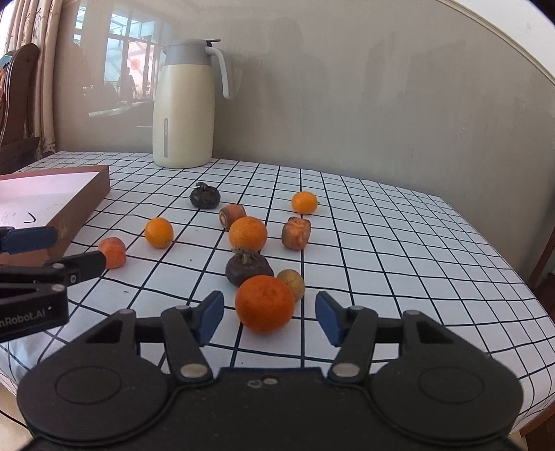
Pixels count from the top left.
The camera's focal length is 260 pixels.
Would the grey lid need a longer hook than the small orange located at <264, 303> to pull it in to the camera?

yes

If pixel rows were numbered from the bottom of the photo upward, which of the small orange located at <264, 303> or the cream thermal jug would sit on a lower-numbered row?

the small orange

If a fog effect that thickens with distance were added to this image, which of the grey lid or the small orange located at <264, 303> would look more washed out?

the grey lid

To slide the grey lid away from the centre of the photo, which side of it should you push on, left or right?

right

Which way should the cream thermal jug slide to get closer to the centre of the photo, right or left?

right

